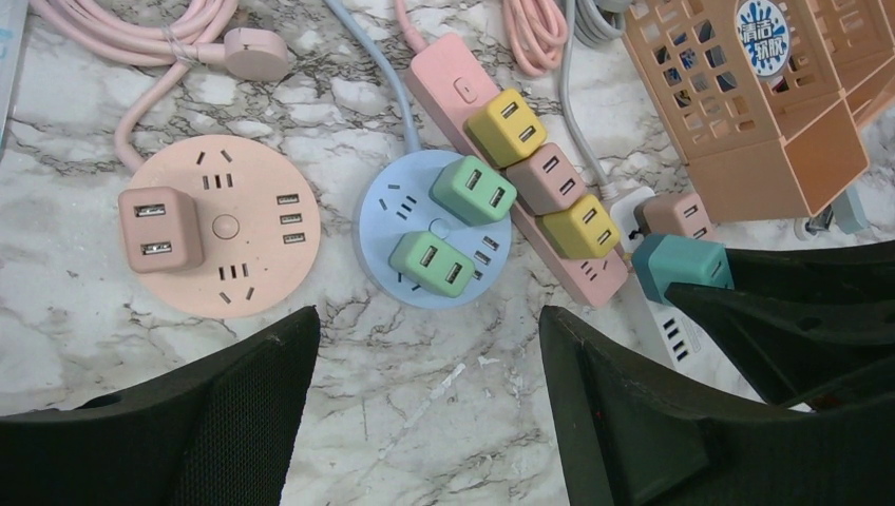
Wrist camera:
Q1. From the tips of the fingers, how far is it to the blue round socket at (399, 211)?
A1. Roughly 6.3 inches

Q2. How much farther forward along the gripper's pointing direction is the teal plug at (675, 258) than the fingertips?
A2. Roughly 3.2 inches

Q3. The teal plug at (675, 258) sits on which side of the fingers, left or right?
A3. Right

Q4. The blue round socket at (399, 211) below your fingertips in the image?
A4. No

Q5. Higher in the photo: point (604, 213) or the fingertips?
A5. Point (604, 213)

